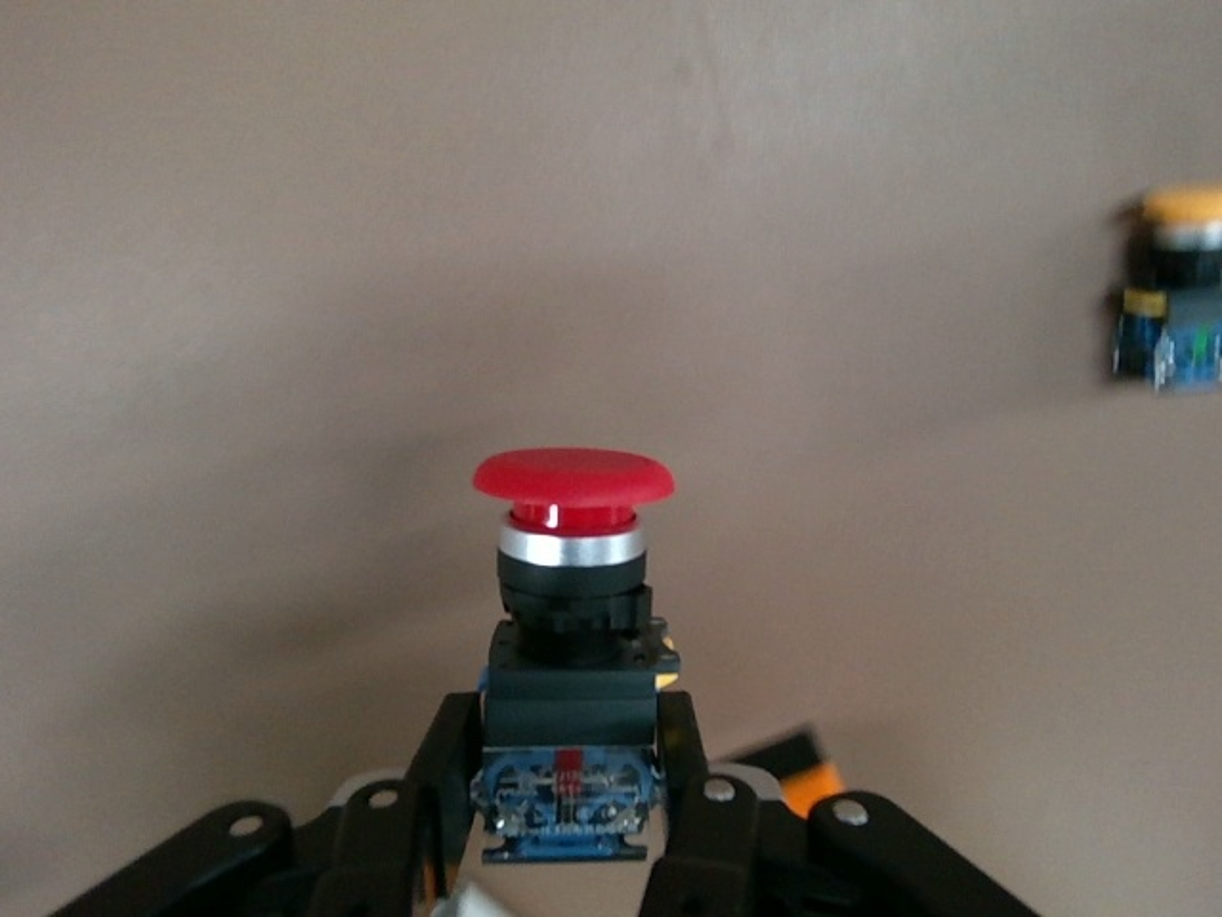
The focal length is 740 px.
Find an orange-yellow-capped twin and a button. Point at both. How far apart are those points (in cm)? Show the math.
Orange-yellow-capped twin: pixel (1167, 285), depth: about 29.5 cm
Button: pixel (571, 554), depth: about 13.2 cm
Difference across the image: about 24.7 cm
Depth difference = 29.5 - 13.2 = 16.3 cm
Total distance = sqrt(difference across the image^2 + depth difference^2) = sqrt(24.7^2 + 16.3^2) = 29.6 cm
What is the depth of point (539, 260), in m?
0.30
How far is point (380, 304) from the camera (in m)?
0.30
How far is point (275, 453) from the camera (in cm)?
32.2
